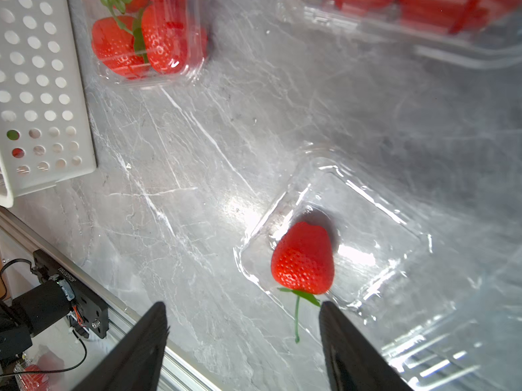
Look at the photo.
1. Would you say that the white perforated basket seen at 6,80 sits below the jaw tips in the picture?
No
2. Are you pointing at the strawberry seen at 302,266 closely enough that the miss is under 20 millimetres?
No
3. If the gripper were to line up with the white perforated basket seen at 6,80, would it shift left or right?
Left
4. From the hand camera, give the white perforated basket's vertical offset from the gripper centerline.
Up: 78 millimetres
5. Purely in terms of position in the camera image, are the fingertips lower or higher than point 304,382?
Higher
